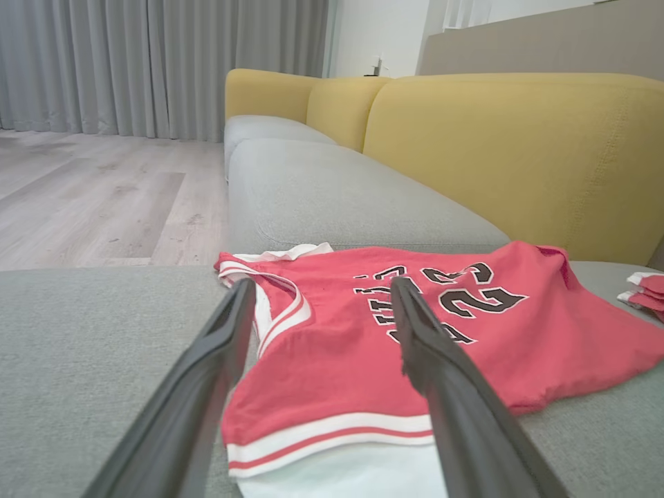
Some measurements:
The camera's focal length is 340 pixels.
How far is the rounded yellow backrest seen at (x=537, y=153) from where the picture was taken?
The depth is 28.6 in.
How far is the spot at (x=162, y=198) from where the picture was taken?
The depth is 64.1 in.
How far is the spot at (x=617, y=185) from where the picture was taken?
The depth is 24.8 in.
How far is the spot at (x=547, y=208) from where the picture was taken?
The depth is 27.6 in.
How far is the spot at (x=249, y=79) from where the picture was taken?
The depth is 98.3 in.
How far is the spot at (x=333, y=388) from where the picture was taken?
The depth is 8.1 in.
